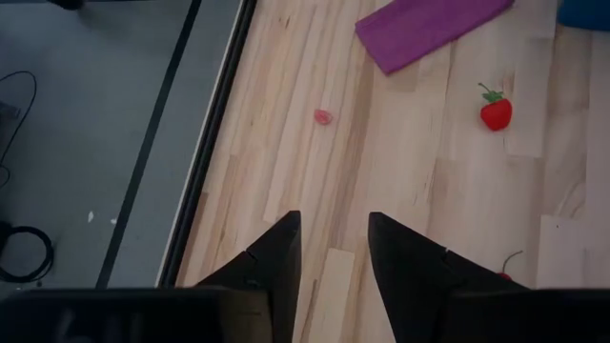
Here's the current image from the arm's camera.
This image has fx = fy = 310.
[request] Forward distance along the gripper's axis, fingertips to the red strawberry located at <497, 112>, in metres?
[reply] 0.336m
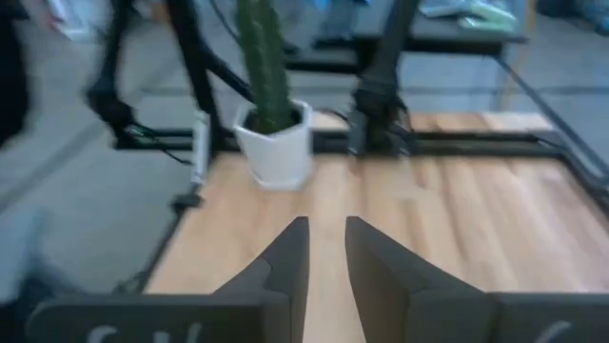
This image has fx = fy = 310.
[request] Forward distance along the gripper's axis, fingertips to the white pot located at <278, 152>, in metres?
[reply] 0.420m
